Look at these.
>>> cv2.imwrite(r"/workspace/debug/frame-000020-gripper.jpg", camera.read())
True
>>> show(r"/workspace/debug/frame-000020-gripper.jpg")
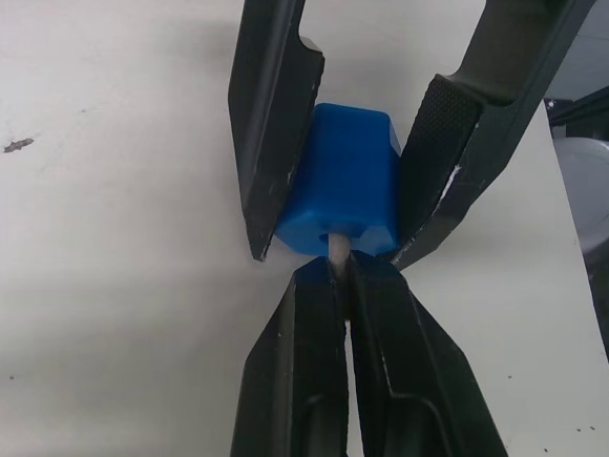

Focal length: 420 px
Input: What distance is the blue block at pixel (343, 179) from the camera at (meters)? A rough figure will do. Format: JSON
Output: {"answer_m": 0.09}
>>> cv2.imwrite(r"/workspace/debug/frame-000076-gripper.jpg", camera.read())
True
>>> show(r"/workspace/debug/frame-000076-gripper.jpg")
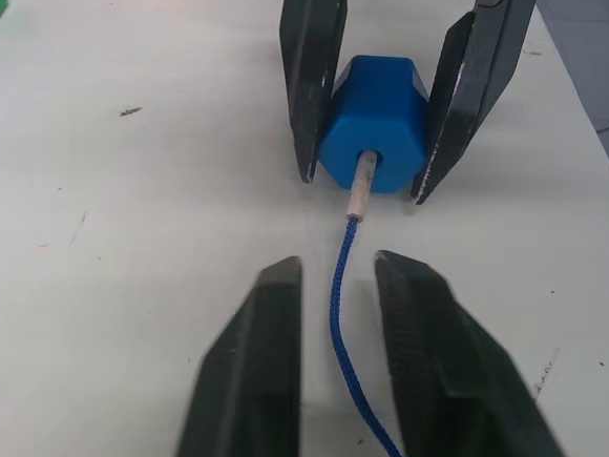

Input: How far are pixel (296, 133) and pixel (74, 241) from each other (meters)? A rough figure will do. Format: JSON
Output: {"answer_m": 0.07}
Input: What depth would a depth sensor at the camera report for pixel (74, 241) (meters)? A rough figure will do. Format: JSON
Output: {"answer_m": 0.12}
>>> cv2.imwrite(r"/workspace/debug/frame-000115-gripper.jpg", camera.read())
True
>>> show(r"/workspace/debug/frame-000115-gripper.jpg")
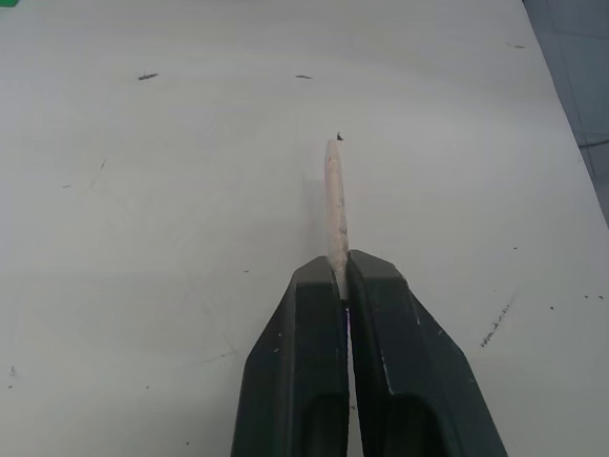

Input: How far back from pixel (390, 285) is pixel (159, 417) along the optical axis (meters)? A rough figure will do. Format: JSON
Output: {"answer_m": 0.02}
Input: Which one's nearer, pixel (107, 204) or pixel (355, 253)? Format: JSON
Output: {"answer": "pixel (355, 253)"}
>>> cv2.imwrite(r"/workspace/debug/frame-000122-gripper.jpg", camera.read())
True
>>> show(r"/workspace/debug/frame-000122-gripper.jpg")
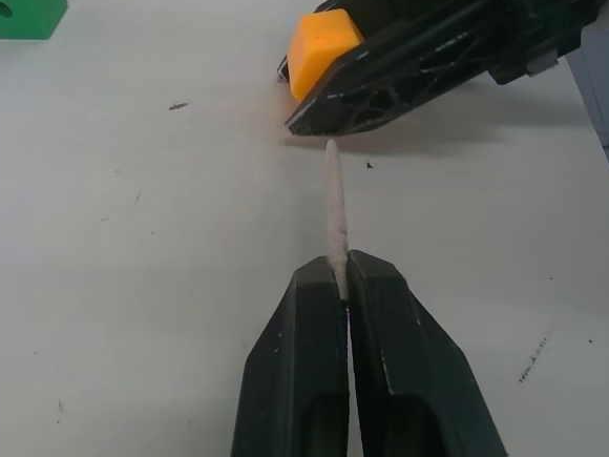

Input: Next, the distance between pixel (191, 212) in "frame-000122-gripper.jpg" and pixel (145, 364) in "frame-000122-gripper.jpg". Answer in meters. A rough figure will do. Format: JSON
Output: {"answer_m": 0.05}
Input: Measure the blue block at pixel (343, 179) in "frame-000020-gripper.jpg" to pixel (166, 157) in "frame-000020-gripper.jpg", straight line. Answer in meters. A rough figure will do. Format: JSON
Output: {"answer_m": 0.05}
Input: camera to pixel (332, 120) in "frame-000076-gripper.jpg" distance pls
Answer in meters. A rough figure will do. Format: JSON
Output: {"answer_m": 0.11}
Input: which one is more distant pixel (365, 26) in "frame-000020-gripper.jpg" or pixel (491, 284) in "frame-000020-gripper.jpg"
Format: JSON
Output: {"answer": "pixel (365, 26) in \"frame-000020-gripper.jpg\""}
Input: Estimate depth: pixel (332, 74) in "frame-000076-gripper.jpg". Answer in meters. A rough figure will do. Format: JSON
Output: {"answer_m": 0.11}
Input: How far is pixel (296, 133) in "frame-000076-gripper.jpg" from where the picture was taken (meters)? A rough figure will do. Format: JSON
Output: {"answer_m": 0.11}
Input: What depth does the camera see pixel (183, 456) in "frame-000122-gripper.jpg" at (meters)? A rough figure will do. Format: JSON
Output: {"answer_m": 0.10}
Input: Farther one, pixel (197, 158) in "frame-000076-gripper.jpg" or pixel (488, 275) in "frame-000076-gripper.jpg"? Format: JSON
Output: {"answer": "pixel (197, 158) in \"frame-000076-gripper.jpg\""}
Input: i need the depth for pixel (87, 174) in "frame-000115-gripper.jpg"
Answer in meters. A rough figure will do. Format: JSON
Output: {"answer_m": 0.14}
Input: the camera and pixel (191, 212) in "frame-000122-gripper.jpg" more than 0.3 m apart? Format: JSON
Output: {"answer": false}
